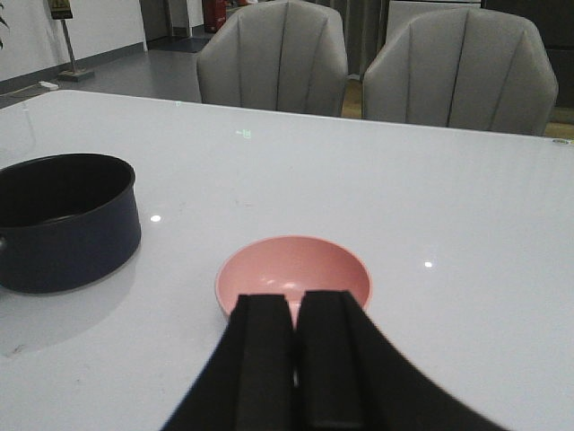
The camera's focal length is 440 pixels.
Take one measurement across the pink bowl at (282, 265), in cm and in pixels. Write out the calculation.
Real size ~ 13.1 cm
Edge pixels: (216, 279), (369, 279)
Size in the image = 369 - 216 = 153 px
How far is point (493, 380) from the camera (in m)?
0.358
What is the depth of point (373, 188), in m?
0.648
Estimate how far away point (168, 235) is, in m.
0.540
